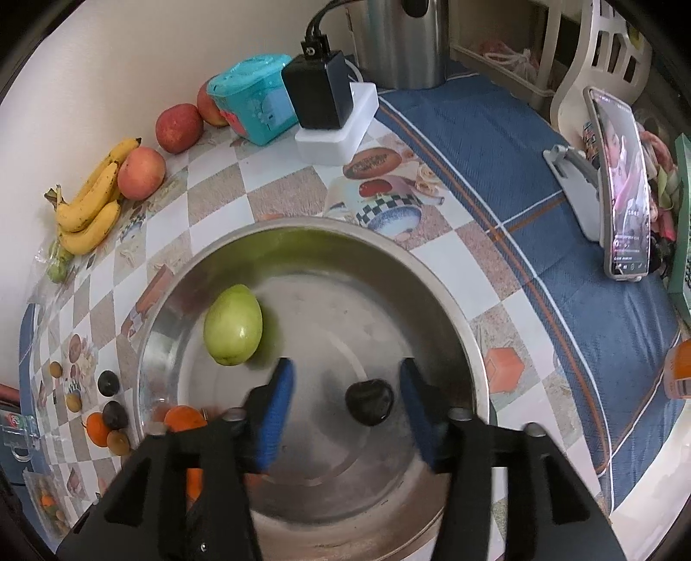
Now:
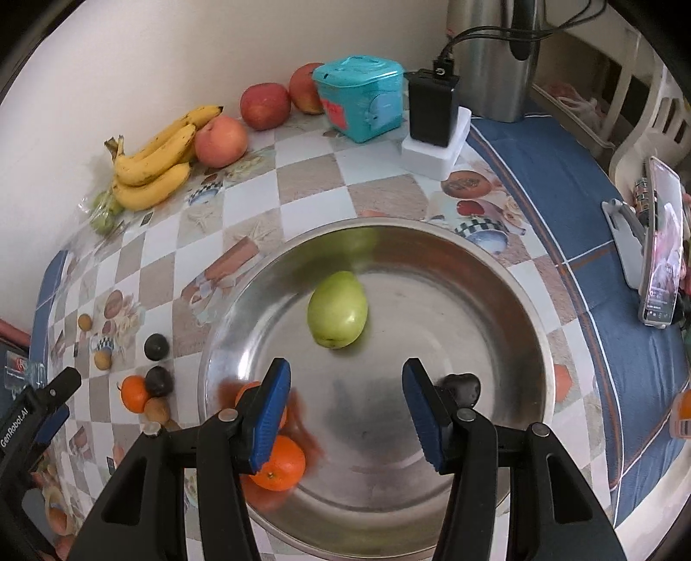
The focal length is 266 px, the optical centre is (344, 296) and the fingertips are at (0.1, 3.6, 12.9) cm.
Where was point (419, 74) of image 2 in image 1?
[296, 60]
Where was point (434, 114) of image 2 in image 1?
[316, 97]
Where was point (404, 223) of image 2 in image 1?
[287, 222]
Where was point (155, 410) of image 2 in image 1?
[115, 442]
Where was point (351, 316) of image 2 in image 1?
[241, 331]
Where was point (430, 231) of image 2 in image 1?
[317, 225]
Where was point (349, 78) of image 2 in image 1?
[234, 84]
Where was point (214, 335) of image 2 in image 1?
[139, 367]
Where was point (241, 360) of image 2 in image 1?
[168, 387]
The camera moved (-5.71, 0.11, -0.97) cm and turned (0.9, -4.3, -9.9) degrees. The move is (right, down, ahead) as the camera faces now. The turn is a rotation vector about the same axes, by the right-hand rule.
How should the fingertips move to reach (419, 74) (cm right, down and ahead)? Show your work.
In image 1: (296, 60)
Lens distortion: too large to triangulate
Depth by eye ≈ 15.3 cm
Right of the camera ≈ 6.2 cm
Down from the camera ≈ -18.2 cm
Offset = (right, down, depth) - fingertips = (6.2, -18.2, 15.3) - (0.1, 3.6, 12.9) = (6.1, -21.8, 2.4) cm
Between the fingers? no
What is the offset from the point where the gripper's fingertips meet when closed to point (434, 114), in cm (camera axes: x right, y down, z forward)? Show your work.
In image 1: (316, 97)
Lens distortion: too large to triangulate
Depth by eye ≈ 17.0 cm
Right of the camera ≈ 7.4 cm
Down from the camera ≈ -14.9 cm
Offset = (right, down, depth) - fingertips = (7.4, -14.9, 17.0) - (0.1, 3.6, 12.9) = (7.3, -18.5, 4.1) cm
Between the fingers? no
